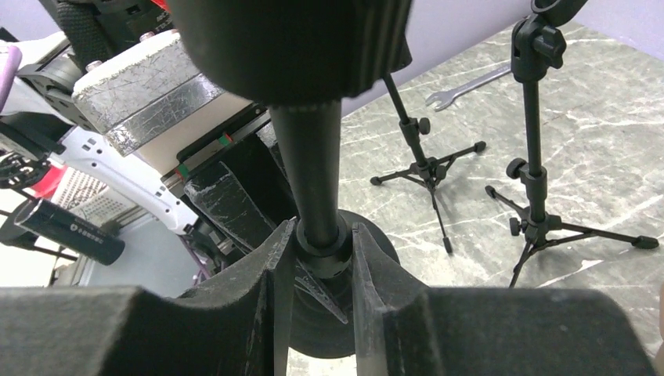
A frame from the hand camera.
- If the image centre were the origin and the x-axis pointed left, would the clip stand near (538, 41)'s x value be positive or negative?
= negative
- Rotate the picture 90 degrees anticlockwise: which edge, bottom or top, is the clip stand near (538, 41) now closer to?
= top
